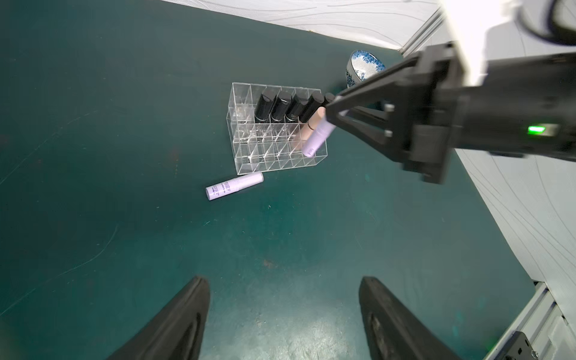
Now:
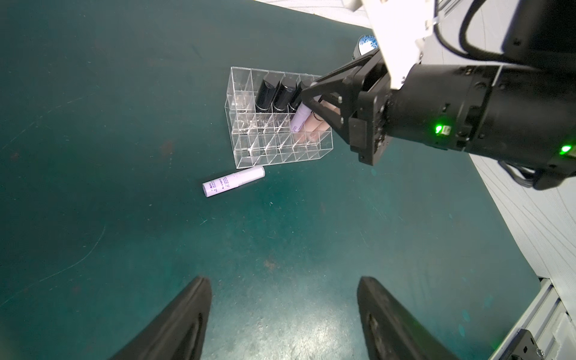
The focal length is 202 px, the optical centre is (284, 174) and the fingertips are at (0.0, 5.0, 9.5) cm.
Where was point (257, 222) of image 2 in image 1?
[256, 224]
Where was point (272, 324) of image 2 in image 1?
[270, 320]
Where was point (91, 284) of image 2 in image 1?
[103, 279]
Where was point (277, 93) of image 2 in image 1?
[274, 105]
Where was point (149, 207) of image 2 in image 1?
[156, 209]
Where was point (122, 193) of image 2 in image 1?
[132, 197]
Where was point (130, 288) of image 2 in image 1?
[139, 283]
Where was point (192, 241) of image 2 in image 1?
[195, 241]
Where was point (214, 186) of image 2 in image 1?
[216, 190]
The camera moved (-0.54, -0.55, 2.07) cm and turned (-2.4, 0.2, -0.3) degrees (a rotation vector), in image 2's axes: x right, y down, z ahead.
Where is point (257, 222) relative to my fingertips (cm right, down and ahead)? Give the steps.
Match in image 1: (256, 224)
Lens distortion: small
Without the rotation = (256, 224) rotated by (2.4, -0.2, 0.3) degrees = (255, 215)
Shift in y = 215 - 222 = -7 px, too small to triangulate
Estimated depth: about 26.4 cm
Right of the camera: about -3.6 cm
Down from the camera: about 5.9 cm
Offset = (right, down, depth) - fingertips = (-3.6, 5.9, 26.4) - (0.0, 5.0, 9.5) = (-3.6, 0.9, 16.9) cm
Between the fingers? no
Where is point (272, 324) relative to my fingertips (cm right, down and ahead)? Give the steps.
Match in image 1: (270, 320)
Lens distortion: small
Without the rotation = (270, 320) rotated by (2.4, -0.2, 0.3) degrees = (269, 307)
Shift in y = 307 - 324 = -17 px
Pixels from centre = 307 - 174 = 133 px
Depth = (focal length * move down - pixels from centre * move ahead) / shift = (202 * (-0.55) - 133 * 2.07) / (-17) = (-111.1 - 275.31) / (-17) = -386.41 / (-17) = 22.7 cm
Right of the camera: about -1.4 cm
Down from the camera: about 15.9 cm
Offset = (right, down, depth) - fingertips = (-1.4, 15.9, 22.7) - (0.0, 5.0, 9.5) = (-1.4, 10.9, 13.2) cm
Between the fingers? no
